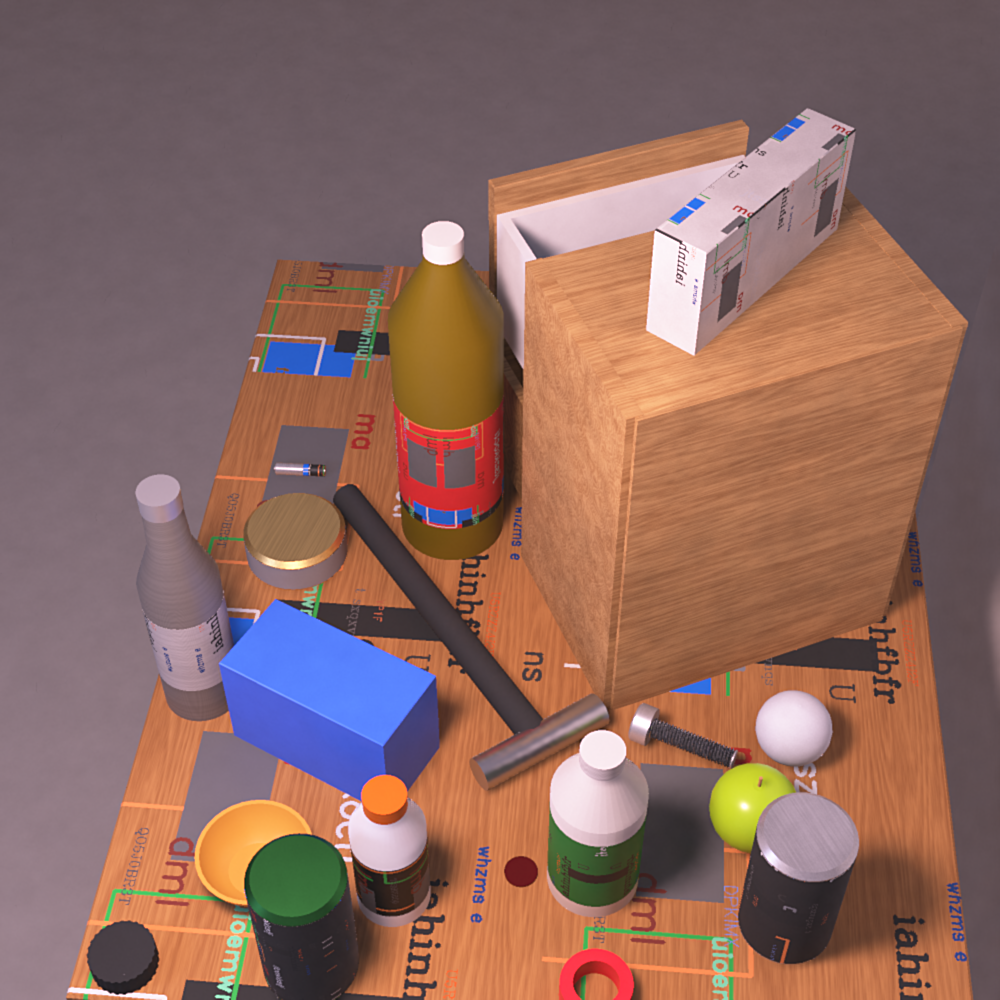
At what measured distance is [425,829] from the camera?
108.0 cm

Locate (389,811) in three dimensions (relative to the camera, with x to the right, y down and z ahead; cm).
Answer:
(-7.2, 20.2, 104.4)

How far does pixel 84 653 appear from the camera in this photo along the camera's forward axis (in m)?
2.328

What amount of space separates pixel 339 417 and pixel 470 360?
0.307 m

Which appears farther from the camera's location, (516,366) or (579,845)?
(516,366)

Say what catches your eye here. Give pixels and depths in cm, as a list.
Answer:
- coin (521,871): 115.8 cm
- battery (300,469): 142.0 cm

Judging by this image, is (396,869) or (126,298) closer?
(396,869)

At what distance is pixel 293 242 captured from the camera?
2.971 metres

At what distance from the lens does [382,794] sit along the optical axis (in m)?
1.053

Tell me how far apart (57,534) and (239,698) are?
1.385m

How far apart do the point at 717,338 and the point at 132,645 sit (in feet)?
4.816

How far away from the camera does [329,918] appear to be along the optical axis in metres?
1.014

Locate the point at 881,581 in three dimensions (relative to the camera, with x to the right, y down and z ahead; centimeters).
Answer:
(30.2, 6.5, 127.2)

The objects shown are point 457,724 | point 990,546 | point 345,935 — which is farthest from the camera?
point 990,546

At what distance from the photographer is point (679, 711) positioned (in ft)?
4.117

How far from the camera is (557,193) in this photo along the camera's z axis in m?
1.241

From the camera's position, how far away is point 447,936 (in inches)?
44.31

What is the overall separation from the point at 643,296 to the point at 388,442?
16.23 inches
